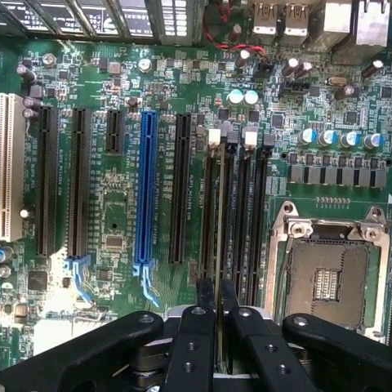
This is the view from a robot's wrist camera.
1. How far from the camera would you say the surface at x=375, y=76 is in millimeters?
199
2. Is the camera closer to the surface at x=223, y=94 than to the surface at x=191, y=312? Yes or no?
No.
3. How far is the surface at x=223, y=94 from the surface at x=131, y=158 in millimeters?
67
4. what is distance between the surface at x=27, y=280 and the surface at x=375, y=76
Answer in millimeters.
248
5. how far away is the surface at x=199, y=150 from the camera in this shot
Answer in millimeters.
195
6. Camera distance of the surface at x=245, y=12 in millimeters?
182
